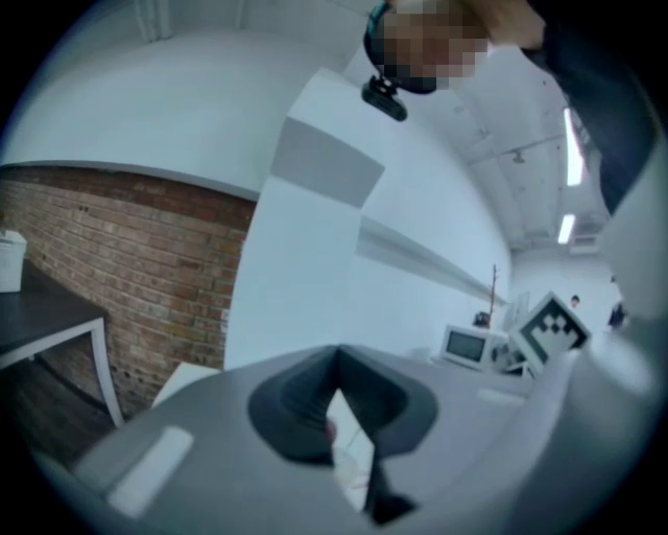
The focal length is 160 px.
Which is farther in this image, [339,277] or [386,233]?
[386,233]

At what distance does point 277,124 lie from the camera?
1.833 feet

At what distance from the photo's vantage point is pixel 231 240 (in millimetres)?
602

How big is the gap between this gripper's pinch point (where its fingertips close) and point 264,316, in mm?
460

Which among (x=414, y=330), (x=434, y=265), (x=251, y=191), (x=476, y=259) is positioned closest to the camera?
(x=251, y=191)

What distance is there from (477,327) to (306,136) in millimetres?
2669

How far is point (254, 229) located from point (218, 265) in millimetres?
272

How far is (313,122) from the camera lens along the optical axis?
0.41 metres

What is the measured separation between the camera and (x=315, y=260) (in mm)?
567

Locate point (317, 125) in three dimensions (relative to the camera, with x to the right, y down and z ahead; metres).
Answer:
(-0.058, -0.467, 0.417)

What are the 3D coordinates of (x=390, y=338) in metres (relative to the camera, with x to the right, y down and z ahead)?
(0.376, 0.484, 0.980)

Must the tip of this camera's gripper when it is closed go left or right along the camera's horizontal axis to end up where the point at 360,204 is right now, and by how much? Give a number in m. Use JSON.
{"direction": "right", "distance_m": 0.101}

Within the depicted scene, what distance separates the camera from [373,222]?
74.9 centimetres

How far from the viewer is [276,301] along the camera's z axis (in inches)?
19.78

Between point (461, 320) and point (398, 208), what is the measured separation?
1.67m

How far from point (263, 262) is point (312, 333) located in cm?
30.7

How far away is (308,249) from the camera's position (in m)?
0.56

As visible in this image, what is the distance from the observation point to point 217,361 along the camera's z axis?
54.8cm

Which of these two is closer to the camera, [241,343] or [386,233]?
[241,343]

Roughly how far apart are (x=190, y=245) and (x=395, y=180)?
109.0 centimetres

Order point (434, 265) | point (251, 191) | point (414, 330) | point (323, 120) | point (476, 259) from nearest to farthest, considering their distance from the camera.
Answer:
point (323, 120) → point (251, 191) → point (414, 330) → point (434, 265) → point (476, 259)

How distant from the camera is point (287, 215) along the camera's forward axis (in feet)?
1.73

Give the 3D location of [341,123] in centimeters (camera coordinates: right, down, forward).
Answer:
(2.4, -52.4, 46.0)

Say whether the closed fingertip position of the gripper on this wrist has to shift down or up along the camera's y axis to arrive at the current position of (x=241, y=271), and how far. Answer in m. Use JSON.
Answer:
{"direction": "up", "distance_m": 0.039}

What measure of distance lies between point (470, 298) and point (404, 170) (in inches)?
72.33

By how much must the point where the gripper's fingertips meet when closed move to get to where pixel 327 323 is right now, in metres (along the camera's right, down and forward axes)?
(-0.039, 0.162, 0.466)

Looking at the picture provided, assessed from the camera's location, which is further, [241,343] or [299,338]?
[299,338]
